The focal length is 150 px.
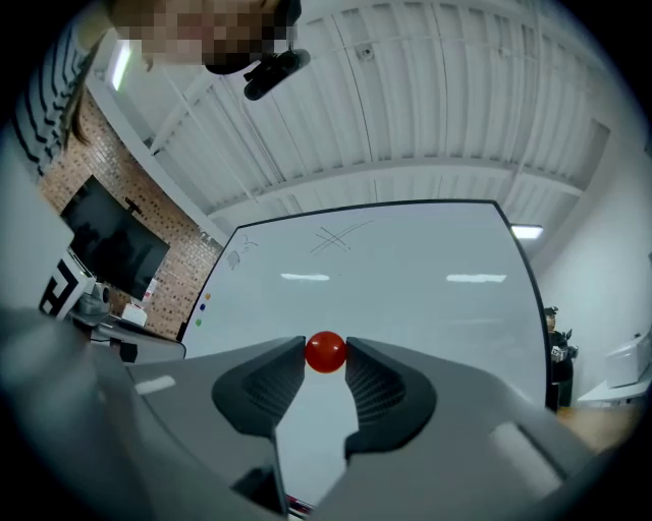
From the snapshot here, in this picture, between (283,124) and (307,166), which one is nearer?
(283,124)

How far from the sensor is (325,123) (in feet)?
3.919

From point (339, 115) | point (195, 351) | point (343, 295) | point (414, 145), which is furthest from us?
point (414, 145)

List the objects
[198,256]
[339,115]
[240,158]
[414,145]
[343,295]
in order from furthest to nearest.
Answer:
[198,256] > [240,158] > [414,145] > [339,115] > [343,295]

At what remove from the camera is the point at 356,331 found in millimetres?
309

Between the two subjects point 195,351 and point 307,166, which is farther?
point 307,166

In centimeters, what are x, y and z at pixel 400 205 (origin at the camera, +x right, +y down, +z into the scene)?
(24.9, -18.2, 47.7)

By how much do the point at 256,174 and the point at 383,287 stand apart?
2074 millimetres

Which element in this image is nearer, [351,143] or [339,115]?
[339,115]

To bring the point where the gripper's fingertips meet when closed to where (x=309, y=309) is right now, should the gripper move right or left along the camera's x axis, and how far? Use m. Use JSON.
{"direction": "left", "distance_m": 0.039}

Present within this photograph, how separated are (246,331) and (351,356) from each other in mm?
420

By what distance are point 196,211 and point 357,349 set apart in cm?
304.1

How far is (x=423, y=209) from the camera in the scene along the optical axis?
17.19 inches

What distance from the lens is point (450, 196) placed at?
152.9 cm

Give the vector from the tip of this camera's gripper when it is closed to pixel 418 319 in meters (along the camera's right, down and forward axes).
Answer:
(0.194, 0.072, 0.172)

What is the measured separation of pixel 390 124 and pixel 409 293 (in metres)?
1.612

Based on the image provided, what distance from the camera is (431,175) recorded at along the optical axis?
4.577 ft

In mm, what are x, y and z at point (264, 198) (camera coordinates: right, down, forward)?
(-834, -792, 1878)

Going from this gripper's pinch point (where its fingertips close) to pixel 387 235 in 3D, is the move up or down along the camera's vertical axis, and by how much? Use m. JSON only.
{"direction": "up", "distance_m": 0.120}

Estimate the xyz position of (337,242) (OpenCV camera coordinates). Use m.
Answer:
(0.032, -0.050, 0.473)

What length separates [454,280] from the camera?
0.956ft

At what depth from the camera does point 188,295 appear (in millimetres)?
1917

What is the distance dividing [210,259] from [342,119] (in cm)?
279.8

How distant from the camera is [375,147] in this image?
132.3cm

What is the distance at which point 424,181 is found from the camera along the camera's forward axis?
1481mm

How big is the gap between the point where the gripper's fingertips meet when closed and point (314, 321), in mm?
266

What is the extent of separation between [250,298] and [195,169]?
2497 mm
